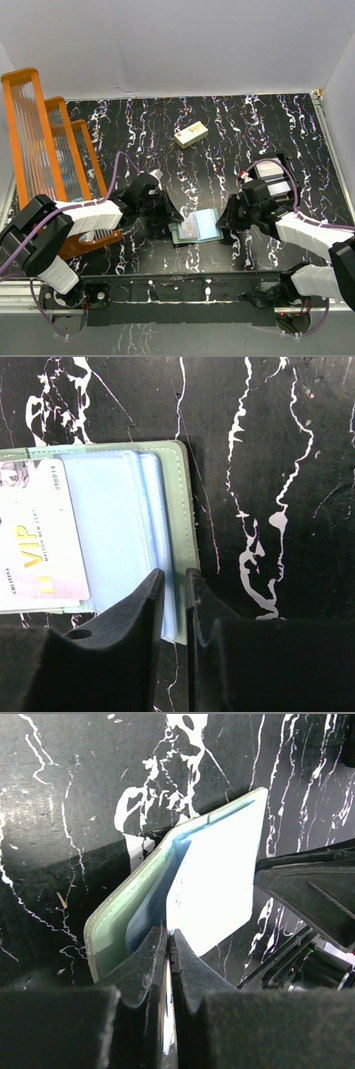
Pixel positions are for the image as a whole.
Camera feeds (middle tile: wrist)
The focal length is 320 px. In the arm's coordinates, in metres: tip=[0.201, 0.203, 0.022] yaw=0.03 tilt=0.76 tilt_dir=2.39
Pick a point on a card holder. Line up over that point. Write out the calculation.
Card holder: at (186, 505)
Going straight down, the gripper lands at: (179, 571)
Gap right in the image: about 0.004 m
Gap up in the image: about 0.033 m
Image right, in the arm's axes = (cos(yaw), sin(yaw)) = (cos(0.03), sin(0.03)) = (1.000, 0.030)
Image up, in the arm's axes = (-sin(yaw), cos(yaw)) = (-0.030, 1.000)
Move = gap right * image right + gap up * image up = 0.004 * (1.000, 0.030) + 0.033 * (-0.030, 1.000) = (0.003, 0.033) m
Target = tip + move = (0.201, 0.203) + (0.003, 0.033) = (0.204, 0.236) m
Distance to move = sqrt(0.003^2 + 0.033^2) = 0.033 m
Lined up before the move (within 0.02 m)? 0.033 >= 0.02, so no
